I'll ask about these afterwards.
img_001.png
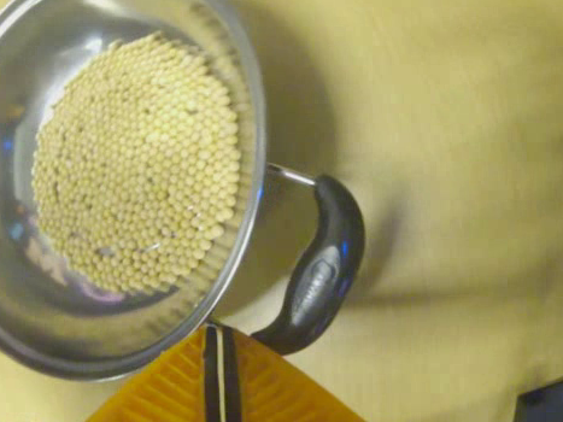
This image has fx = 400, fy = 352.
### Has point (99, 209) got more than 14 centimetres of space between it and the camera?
yep

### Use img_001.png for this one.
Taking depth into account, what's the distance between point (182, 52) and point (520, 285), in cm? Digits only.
26.5

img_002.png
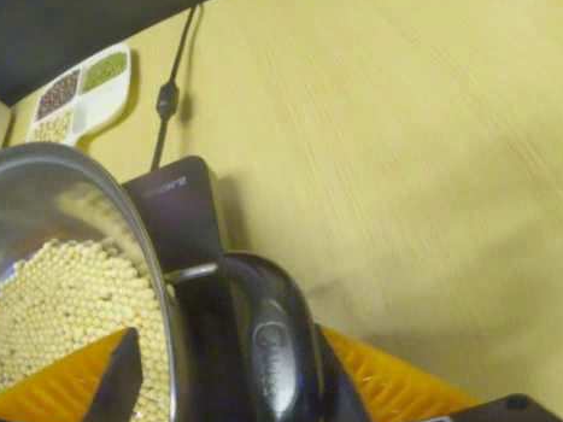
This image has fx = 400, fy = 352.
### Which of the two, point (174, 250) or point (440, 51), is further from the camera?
point (440, 51)

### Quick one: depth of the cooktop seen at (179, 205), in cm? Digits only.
23.0

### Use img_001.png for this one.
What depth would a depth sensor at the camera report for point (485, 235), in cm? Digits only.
19.0

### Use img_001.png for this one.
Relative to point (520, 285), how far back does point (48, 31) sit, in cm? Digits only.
3.8

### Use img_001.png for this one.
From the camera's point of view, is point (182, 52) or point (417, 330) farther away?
point (182, 52)

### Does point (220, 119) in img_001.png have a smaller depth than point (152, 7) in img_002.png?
yep

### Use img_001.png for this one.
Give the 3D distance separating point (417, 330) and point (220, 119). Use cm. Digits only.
18.3

